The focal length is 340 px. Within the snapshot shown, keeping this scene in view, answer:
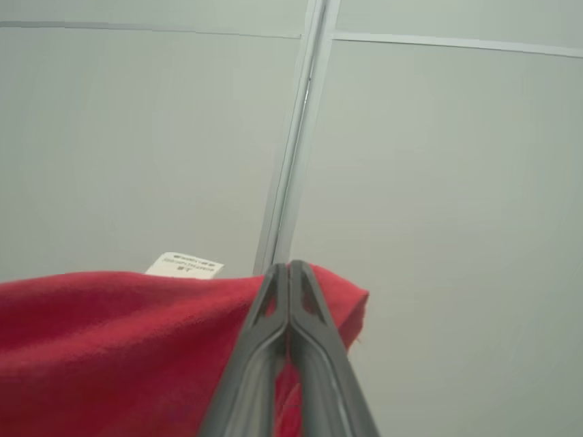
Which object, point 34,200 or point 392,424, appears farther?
point 34,200

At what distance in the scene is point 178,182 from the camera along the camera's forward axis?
0.77 meters

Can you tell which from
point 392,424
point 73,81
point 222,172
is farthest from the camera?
point 73,81

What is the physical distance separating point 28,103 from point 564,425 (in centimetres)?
139.6

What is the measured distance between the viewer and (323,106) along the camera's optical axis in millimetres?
736

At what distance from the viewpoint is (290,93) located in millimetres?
749

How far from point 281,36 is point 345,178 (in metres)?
0.35

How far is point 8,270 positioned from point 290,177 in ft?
2.49

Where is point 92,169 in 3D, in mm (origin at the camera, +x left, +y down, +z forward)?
(493, -121, 818)

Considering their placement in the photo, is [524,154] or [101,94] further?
[101,94]

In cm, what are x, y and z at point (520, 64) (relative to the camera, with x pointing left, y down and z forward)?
(-44.7, -30.1, 67.9)

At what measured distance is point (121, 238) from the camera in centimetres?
78.2

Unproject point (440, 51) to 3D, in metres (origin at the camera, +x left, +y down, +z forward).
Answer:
(-0.300, -0.340, 0.710)

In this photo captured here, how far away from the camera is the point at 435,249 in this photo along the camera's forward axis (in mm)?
656

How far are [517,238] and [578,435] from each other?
0.36 metres

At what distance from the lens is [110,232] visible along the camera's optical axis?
0.79 m

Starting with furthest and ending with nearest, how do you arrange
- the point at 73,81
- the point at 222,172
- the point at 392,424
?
the point at 73,81 → the point at 222,172 → the point at 392,424

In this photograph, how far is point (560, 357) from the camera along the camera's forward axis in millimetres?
589

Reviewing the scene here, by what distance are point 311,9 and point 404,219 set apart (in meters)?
0.50

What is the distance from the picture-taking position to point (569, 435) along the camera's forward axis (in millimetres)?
562

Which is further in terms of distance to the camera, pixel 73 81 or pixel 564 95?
pixel 73 81

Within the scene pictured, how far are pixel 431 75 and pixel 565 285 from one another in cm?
47.6

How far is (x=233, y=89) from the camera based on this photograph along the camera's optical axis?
0.78m
